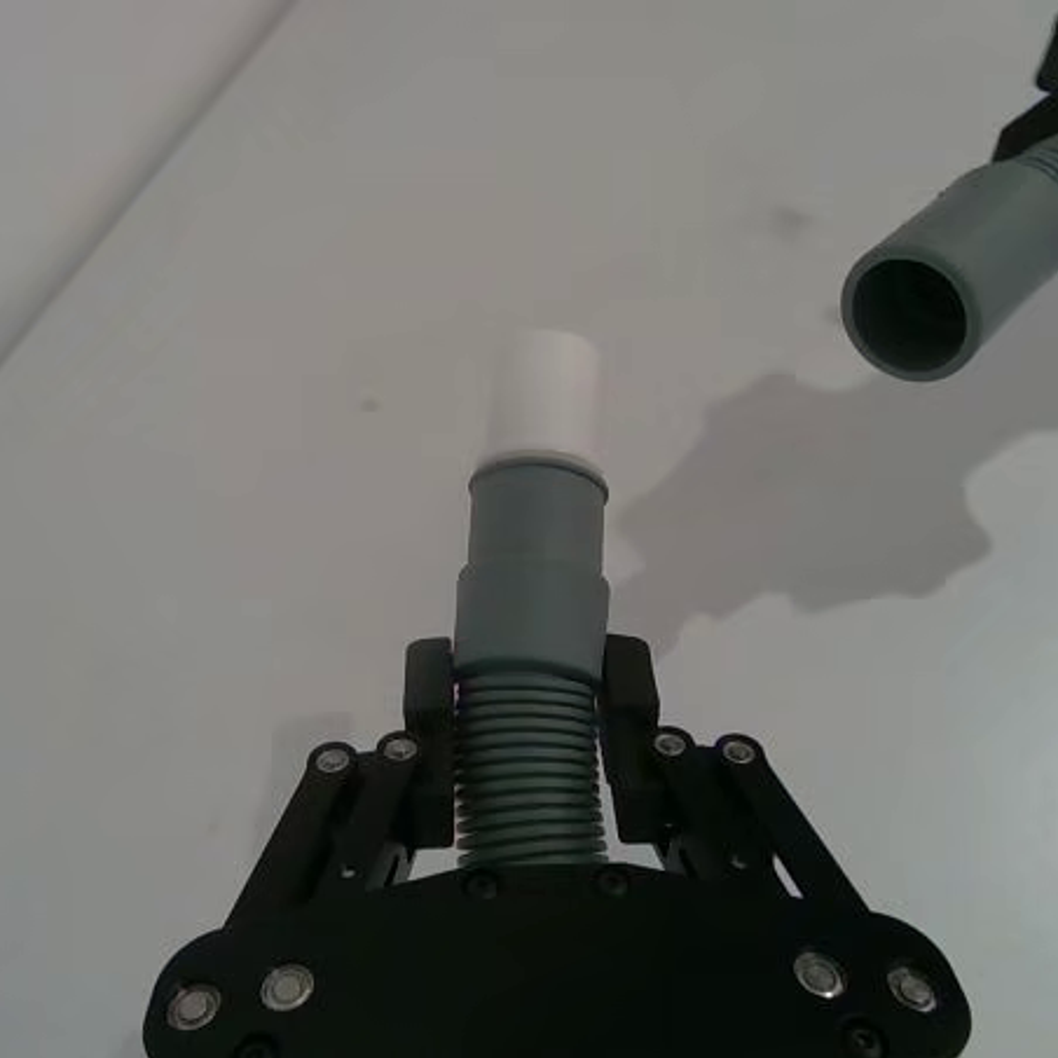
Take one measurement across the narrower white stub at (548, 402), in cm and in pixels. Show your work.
Physical span: about 2.0 cm
Endpoints: (493, 398), (598, 406)
Span in the image = sqrt((598 - 493)^2 + (406 - 398)^2) = 105 px
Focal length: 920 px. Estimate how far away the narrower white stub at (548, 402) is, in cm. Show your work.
Distance = focal length * physical span / span in the image = 920 * 2.0 / 105 = 17.5 cm
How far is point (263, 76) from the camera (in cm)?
48.7
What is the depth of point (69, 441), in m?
0.388
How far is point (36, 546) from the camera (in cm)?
36.6
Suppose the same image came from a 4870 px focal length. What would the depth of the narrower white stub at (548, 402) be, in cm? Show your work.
Distance = focal length * physical span / span in the image = 4870 * 2.0 / 105 = 92.8 cm
